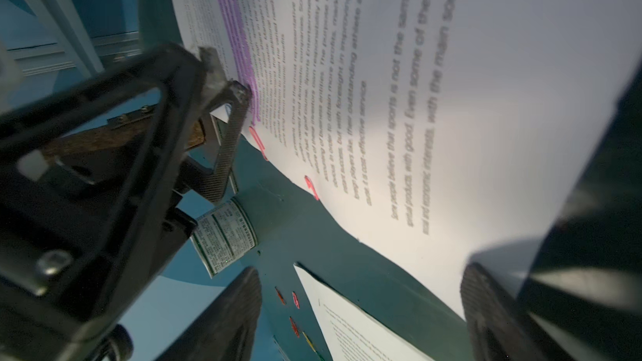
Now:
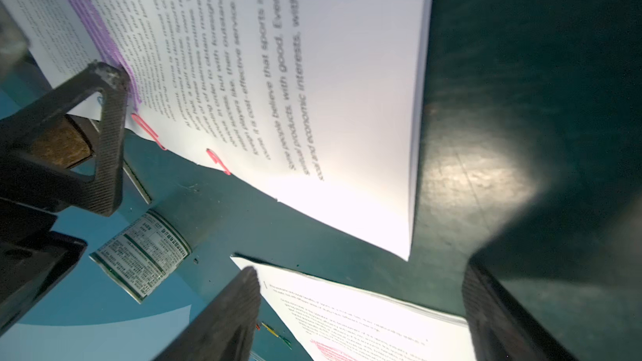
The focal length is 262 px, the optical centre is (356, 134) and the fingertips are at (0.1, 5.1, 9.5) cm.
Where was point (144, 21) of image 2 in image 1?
[281, 65]
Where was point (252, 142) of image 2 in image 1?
[357, 189]
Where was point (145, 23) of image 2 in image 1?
[282, 66]
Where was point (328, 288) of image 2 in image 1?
[382, 332]
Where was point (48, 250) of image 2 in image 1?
[177, 225]
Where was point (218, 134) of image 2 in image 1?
[322, 172]
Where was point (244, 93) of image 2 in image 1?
[361, 152]
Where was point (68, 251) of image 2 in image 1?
[186, 227]
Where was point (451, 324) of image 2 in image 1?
out of view
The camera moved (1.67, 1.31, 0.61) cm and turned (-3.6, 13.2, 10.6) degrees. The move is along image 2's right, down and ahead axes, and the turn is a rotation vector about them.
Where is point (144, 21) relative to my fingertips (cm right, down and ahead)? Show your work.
Same point in image 1: (281, 65)
Lens distortion: small
Without the rotation = (281, 65) rotated by (3.6, -13.2, -10.6) degrees = (193, 62)
Shift in x = 193 - 144 = 49 px
Pixels from centre = 193 - 356 = -163 px
Depth = (focal length * move right - pixels from centre * move ahead) / shift = (262 * 1.67 - (-163) * 0.61) / 49 = (437.54 - (-99.43)) / 49 = 536.97 / 49 = 11.0 cm
Right of the camera ~ -8.9 cm
Down from the camera ~ -4.4 cm
From the fingertips = (right, down, depth) - fingertips = (-8.9, -4.4, 11.0) - (0.1, 5.1, 9.5) = (-9.0, -9.5, 1.5) cm
Between the fingers? no
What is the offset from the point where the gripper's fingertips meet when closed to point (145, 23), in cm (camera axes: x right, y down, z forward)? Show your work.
Same point in image 1: (282, 66)
Lens distortion: small
Without the rotation = (282, 66) rotated by (3.6, -13.2, -10.6) degrees = (194, 63)
Shift in x = 194 - 145 = 49 px
Pixels from centre = 194 - 356 = -162 px
Depth = (focal length * move right - pixels from centre * move ahead) / shift = (262 * 1.67 - (-162) * 0.61) / 49 = (437.54 - (-98.82)) / 49 = 536.36 / 49 = 10.9 cm
Right of the camera ~ -8.8 cm
Down from the camera ~ -4.4 cm
From the fingertips = (right, down, depth) - fingertips = (-8.8, -4.4, 10.9) - (0.1, 5.1, 9.5) = (-8.9, -9.5, 1.4) cm
Between the fingers? no
